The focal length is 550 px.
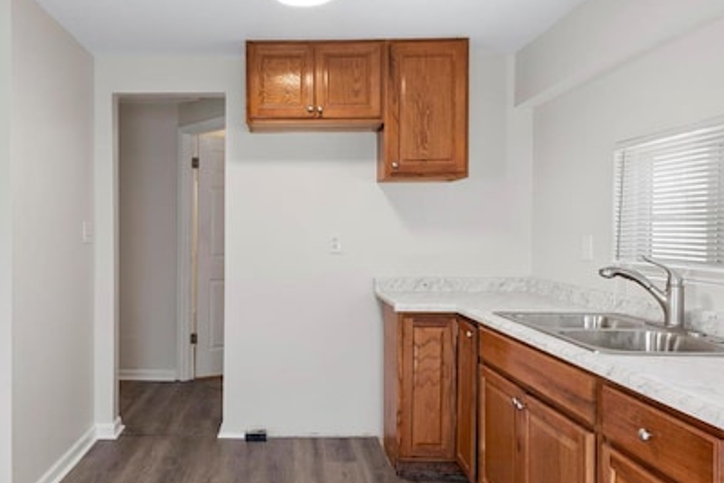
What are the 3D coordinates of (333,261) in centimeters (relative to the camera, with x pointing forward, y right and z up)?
(340, -19, -12)

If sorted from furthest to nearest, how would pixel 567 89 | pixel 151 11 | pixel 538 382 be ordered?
pixel 567 89 → pixel 151 11 → pixel 538 382

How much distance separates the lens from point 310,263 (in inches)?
133

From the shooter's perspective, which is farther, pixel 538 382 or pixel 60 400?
pixel 60 400

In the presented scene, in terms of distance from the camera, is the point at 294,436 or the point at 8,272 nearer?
the point at 8,272

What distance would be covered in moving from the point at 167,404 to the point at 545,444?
9.37ft

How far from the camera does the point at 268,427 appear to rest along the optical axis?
11.0ft

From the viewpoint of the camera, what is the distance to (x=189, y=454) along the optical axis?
302cm

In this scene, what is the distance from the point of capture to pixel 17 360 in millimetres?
2197

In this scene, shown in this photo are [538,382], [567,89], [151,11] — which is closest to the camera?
[538,382]

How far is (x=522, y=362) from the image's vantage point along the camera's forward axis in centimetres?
218

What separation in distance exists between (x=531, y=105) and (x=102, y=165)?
2651 millimetres

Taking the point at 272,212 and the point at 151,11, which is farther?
the point at 272,212

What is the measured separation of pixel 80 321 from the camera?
9.69ft

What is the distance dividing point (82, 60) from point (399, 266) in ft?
7.43

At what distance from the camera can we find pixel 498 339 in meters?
2.41

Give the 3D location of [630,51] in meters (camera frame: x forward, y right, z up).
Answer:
(2.49, 1.10, 0.80)

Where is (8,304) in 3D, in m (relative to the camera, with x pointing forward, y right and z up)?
(2.14, -1.52, -0.27)

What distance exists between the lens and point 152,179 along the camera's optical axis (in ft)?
14.8

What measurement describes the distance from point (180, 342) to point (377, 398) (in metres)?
1.94

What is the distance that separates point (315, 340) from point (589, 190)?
1.73 m

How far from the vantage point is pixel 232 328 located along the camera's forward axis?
10.9 ft

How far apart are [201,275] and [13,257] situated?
236 cm
